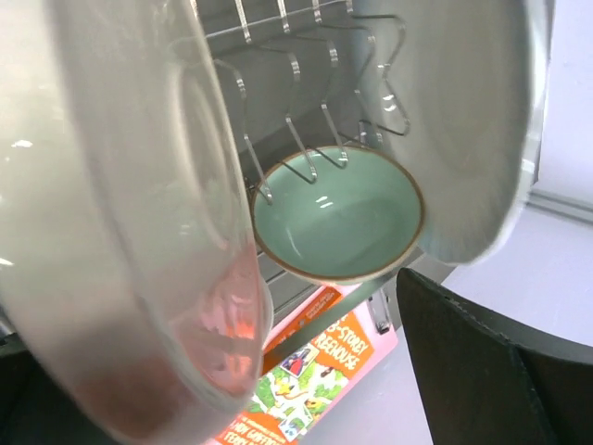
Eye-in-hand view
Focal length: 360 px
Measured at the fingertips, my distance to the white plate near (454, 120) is thirteen centimetres.
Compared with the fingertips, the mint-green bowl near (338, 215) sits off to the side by four centimetres right.
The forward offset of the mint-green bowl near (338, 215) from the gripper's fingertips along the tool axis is eleven centimetres.
